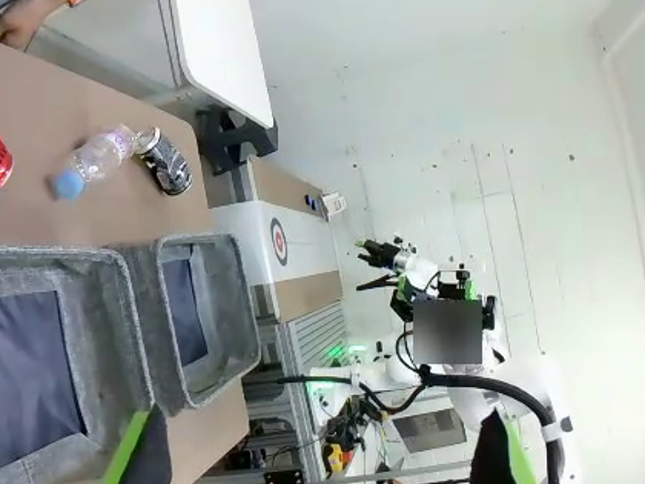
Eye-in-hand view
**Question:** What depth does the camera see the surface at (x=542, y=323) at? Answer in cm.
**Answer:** 322.4 cm

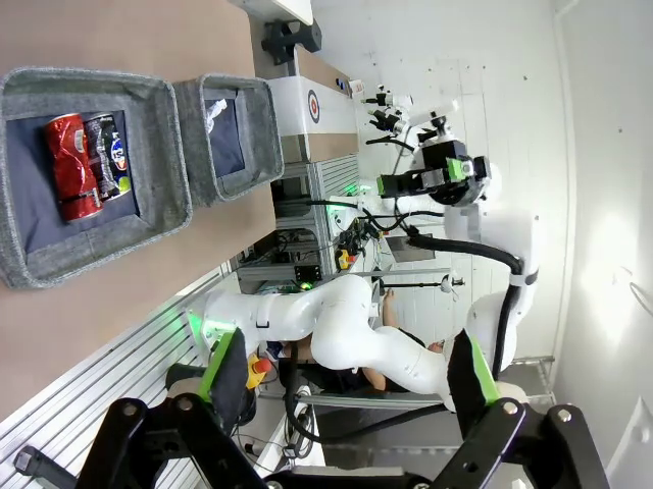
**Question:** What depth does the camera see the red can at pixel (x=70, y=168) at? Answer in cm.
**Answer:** 34.4 cm

